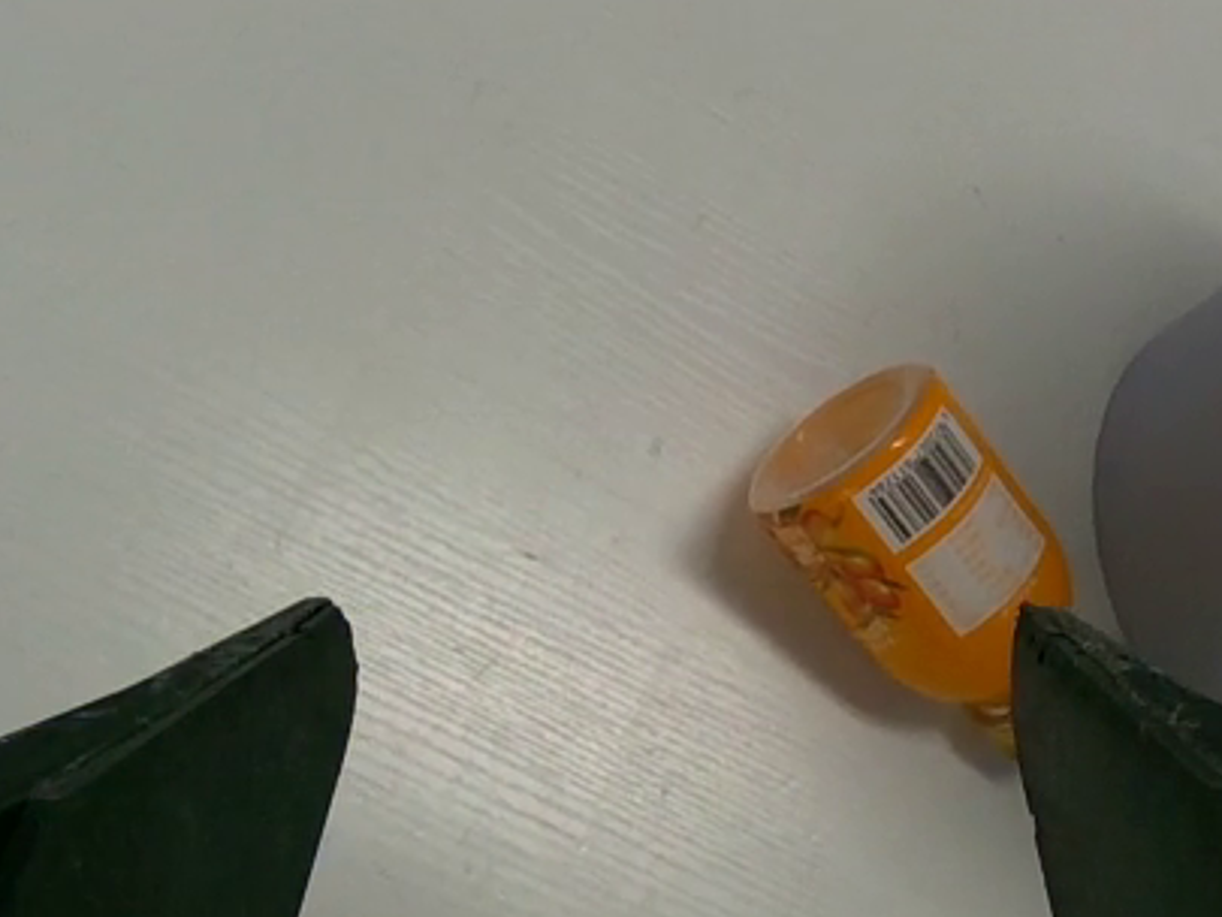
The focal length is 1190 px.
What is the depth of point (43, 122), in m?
0.32
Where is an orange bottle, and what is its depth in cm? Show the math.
Location: (885, 493)
Endpoints: (851, 631), (1022, 488)
Apparent span = sqrt((1022 - 851)^2 + (631 - 488)^2) = 223 px
Real span: about 6.1 cm
Distance = focal length * real span / apparent span = 1190 * 6.1 / 223 = 32.6 cm
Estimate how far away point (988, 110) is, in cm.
44.2
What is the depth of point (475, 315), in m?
0.35
